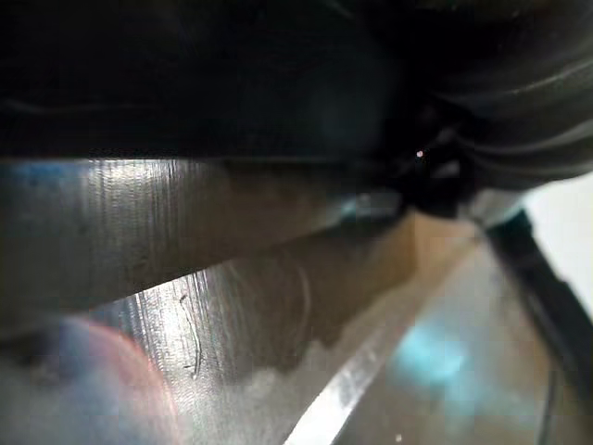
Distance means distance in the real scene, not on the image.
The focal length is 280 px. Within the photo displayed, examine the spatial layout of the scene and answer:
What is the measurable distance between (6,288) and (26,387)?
2.7 centimetres

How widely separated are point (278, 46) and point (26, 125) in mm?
79

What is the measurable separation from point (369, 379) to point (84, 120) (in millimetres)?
130

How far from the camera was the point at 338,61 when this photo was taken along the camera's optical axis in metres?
0.074

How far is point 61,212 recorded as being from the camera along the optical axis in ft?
0.284

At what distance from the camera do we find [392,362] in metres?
0.111

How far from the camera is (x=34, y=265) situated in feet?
0.266

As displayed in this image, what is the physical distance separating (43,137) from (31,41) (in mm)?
27

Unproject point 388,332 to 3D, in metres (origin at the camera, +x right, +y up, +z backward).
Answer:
(0.037, -0.045, -0.125)

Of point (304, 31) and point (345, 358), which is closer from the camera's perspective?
point (304, 31)

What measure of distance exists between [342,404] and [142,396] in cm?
6.4

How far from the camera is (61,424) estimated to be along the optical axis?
77 millimetres

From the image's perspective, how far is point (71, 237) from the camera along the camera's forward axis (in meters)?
0.087

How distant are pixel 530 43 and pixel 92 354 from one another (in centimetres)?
13.4

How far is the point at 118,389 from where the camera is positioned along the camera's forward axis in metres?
0.086

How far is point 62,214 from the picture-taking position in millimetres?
86

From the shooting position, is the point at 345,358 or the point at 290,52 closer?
the point at 290,52

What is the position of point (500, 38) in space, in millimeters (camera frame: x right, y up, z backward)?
(38, 37, -55)

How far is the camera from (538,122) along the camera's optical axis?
0.054 meters

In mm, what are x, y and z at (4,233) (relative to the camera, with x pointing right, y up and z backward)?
(-85, -1, -78)
